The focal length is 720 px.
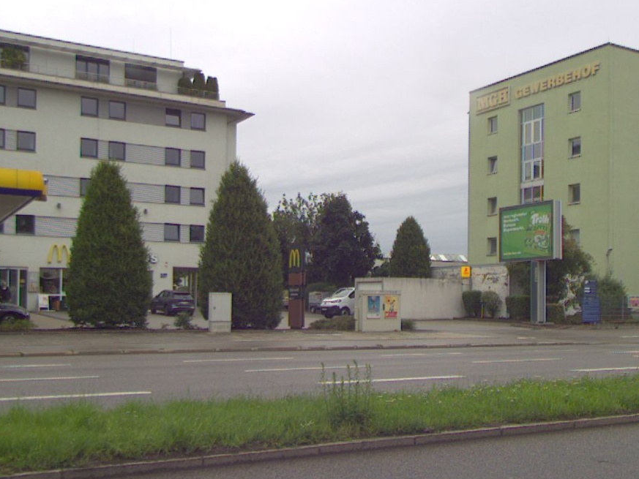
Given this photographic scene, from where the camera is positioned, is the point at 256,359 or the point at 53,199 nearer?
the point at 256,359

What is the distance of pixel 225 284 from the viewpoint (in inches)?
1043

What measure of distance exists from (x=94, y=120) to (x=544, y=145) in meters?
33.8

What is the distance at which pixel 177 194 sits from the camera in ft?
176

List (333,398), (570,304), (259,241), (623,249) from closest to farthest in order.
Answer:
(333,398) → (259,241) → (570,304) → (623,249)

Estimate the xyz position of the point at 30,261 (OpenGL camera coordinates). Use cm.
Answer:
(-1950, -145, -4806)

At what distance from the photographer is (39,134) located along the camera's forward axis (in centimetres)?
4885

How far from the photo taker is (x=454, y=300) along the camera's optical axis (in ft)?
143

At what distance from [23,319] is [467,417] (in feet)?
65.4

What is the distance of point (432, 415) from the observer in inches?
281

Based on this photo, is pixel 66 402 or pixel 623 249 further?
pixel 623 249

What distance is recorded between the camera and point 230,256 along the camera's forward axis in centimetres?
2674

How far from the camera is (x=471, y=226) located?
63517mm

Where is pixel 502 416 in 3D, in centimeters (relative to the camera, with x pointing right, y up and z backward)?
(194, -181, -760)

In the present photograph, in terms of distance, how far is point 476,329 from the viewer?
28864mm

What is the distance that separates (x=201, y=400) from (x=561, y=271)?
33.9 meters

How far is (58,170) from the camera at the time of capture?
4933 centimetres

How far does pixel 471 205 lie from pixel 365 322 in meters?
37.2

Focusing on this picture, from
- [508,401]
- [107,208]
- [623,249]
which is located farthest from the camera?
[623,249]

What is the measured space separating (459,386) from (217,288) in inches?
708

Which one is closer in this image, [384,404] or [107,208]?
[384,404]

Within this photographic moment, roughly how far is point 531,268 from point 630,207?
21422 mm

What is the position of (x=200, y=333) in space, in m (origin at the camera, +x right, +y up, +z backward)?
(-3.82, -2.92, -22.97)
